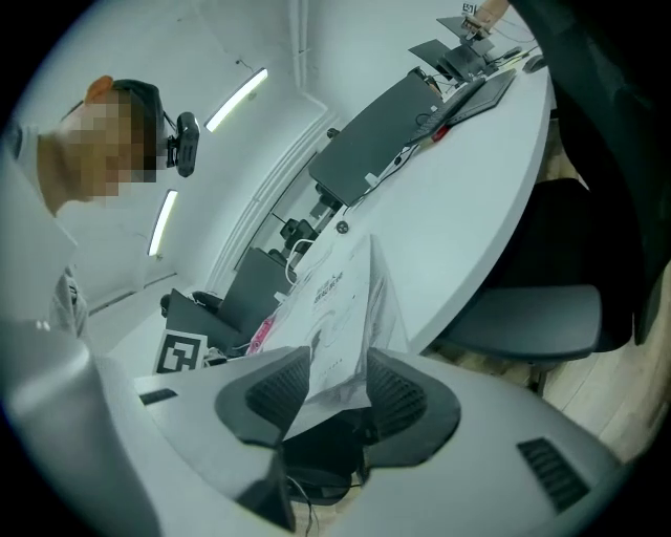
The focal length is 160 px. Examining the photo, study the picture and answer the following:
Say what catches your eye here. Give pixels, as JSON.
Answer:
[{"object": "book", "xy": [342, 305]}]

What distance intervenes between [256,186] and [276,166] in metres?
0.550

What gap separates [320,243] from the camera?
87.4cm

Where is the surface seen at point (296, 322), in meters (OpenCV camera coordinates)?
(-0.110, 0.141, 0.395)

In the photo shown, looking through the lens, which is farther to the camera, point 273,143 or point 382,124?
point 273,143

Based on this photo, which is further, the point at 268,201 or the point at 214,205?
the point at 268,201

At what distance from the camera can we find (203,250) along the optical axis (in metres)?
2.869

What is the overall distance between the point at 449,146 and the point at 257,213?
3.670 metres

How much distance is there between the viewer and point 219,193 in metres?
2.572

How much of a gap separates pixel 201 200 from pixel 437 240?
3.987 metres

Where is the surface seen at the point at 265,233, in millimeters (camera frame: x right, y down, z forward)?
(-1770, -867, 3630)

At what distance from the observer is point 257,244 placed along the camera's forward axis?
144.30 inches

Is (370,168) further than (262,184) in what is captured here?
No

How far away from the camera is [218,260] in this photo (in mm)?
3006

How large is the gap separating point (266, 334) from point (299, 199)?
353.9 cm

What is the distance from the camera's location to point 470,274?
4.21 inches

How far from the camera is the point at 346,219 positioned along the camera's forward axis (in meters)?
0.673

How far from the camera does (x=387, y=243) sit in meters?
0.251
